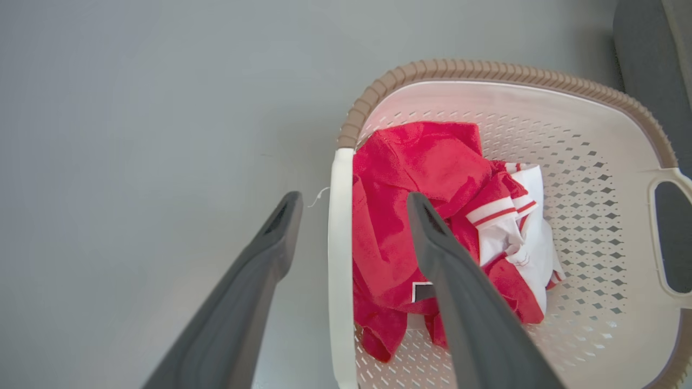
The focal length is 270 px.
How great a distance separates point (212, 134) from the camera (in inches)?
9.81

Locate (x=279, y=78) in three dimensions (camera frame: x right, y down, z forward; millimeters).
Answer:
(-70, -113, 277)

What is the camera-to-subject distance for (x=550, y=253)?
0.25m

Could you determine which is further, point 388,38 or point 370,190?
point 388,38

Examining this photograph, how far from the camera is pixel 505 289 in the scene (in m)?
0.23

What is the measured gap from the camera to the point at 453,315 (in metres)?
0.06

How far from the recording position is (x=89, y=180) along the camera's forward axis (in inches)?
8.47

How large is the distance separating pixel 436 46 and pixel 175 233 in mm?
367

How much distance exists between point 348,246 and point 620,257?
0.882ft

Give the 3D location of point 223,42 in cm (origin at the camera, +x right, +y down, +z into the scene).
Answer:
(-12.5, -14.7, 26.6)

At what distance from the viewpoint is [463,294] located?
0.208 ft

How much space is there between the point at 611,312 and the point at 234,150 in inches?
14.56

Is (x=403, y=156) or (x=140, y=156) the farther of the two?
(x=140, y=156)

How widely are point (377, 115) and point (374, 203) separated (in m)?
0.06

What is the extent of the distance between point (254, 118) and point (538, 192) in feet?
0.90

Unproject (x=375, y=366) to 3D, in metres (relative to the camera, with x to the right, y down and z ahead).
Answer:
(0.022, 0.136, 0.194)

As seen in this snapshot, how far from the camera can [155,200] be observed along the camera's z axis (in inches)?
8.96

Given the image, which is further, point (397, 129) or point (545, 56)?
point (545, 56)

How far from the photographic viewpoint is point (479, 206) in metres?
0.20

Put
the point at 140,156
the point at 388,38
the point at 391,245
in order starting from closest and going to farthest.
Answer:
1. the point at 391,245
2. the point at 140,156
3. the point at 388,38

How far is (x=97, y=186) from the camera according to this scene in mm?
216

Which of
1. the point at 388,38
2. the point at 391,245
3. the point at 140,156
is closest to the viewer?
the point at 391,245

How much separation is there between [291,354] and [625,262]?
310mm
